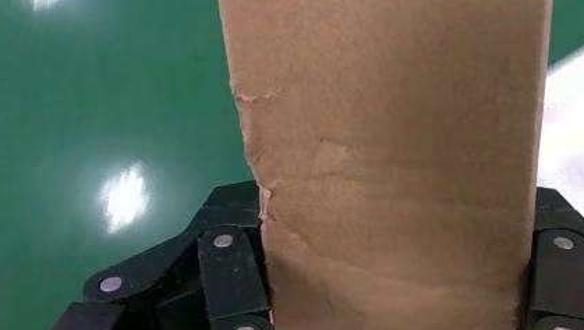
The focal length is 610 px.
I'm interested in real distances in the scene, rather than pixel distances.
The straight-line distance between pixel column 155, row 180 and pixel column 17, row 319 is 215mm.
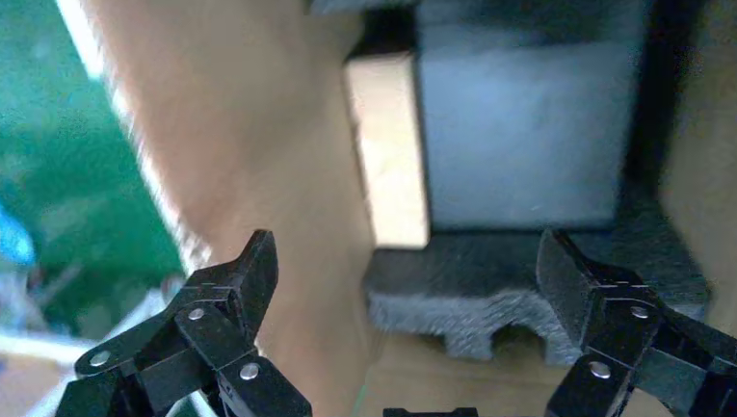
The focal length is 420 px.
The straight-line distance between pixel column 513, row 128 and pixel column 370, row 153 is 130mm.
